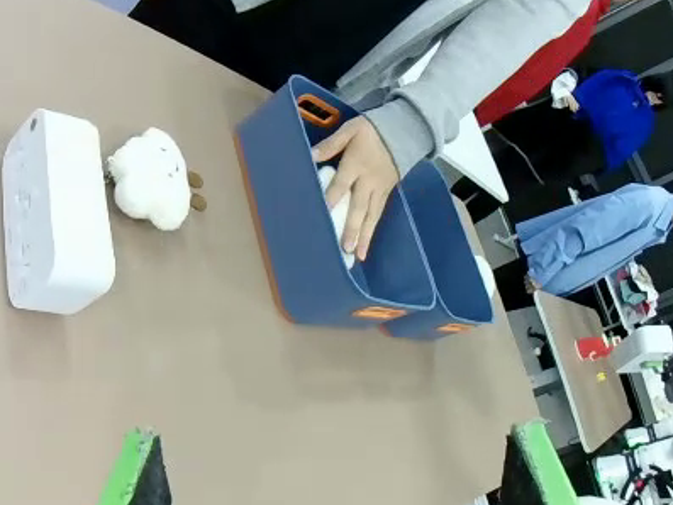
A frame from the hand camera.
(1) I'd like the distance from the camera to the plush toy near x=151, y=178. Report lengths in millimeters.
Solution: Around 490 millimeters.
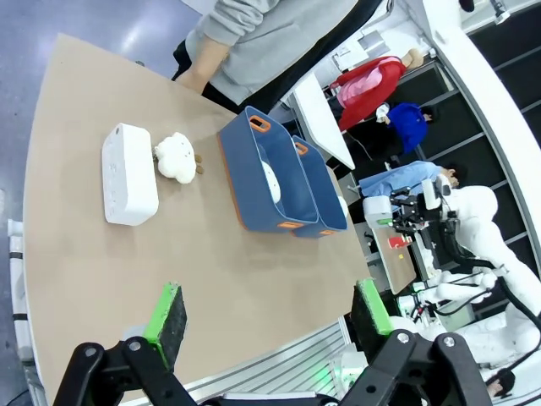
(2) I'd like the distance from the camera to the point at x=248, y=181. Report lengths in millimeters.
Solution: Around 620 millimeters.
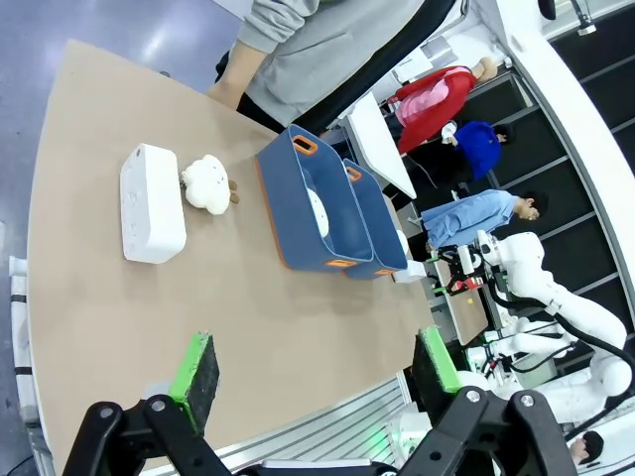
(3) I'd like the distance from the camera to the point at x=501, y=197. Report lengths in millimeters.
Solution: Around 2271 millimeters.
